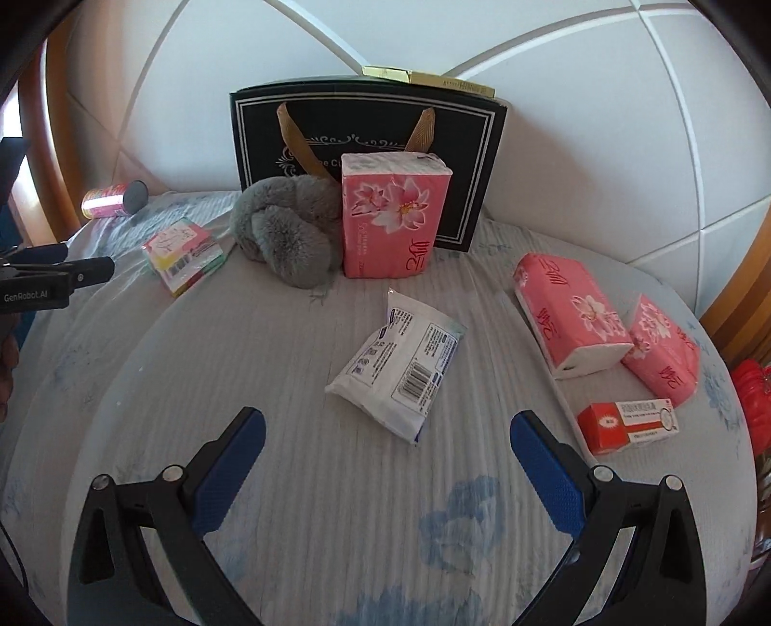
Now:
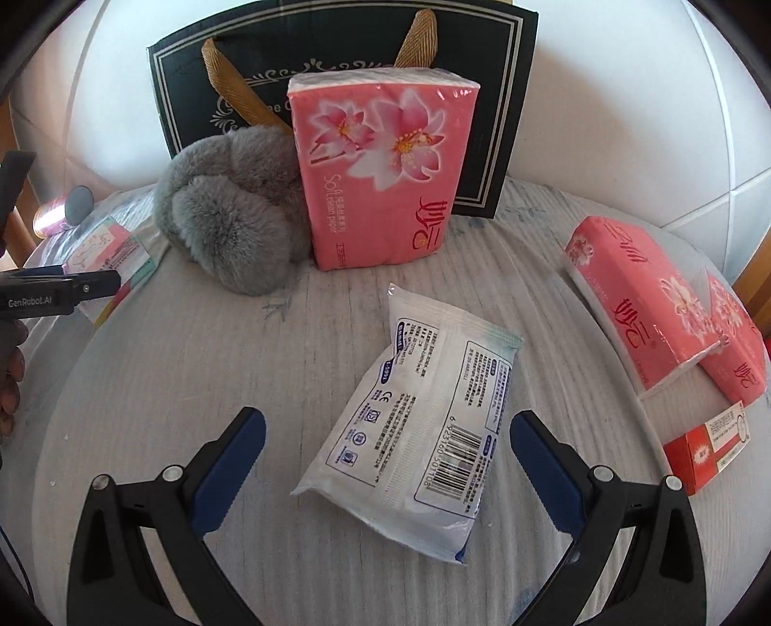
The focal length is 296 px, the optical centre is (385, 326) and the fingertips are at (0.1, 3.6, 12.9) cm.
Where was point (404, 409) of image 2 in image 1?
[389, 350]
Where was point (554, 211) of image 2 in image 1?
[519, 247]
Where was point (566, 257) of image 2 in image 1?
[513, 280]
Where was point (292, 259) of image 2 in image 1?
[330, 268]
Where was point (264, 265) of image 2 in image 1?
[313, 270]
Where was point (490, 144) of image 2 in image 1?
[466, 201]
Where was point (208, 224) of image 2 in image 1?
[279, 238]
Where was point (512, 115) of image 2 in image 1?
[482, 181]
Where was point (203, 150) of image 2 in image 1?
[275, 187]
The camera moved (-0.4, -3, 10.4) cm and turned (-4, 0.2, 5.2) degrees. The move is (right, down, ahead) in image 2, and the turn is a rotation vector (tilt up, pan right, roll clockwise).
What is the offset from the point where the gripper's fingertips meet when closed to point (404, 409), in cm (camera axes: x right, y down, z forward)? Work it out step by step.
In image 1: (389, 350)
Lens distortion: small
Without the rotation = (389, 350) rotated by (4, -0.2, -5.2) degrees = (389, 329)
Shift in y = 329 − 409 = -80 px
Pixels from centre = 329 − 326 = 3 px
Depth = (focal length × move down − pixels from centre × move ahead) / shift = (296 × (-3) − 3 × 10.4) / (-80) = (-888 − 31.2) / (-80) = -919.2 / (-80) = 11.5 cm
Right of the camera = (x − centre x) × depth / focal length = (404 − 385) × 11.5 / 296 = 0.7 cm
Down from the camera = (y − centre y) × depth / focal length = (409 − 326) × 11.5 / 296 = 3.2 cm
Offset = (right, down, depth) − fingertips = (0.7, 3.2, 11.5) − (0.1, 3.6, 12.9) = (0.6, -0.4, -1.4) cm
Is that point where the fingertips would close? yes
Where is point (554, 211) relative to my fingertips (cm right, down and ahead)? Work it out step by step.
In image 1: (519, 247)
Lens distortion: too large to triangulate
Depth by eye ≈ 24.8 cm
Right of the camera ≈ 17.1 cm
Down from the camera ≈ -11.7 cm
Offset = (right, down, depth) − fingertips = (17.1, -11.7, 24.8) − (0.1, 3.6, 12.9) = (17.0, -15.3, 11.9) cm
Is that point where the fingertips would close? no
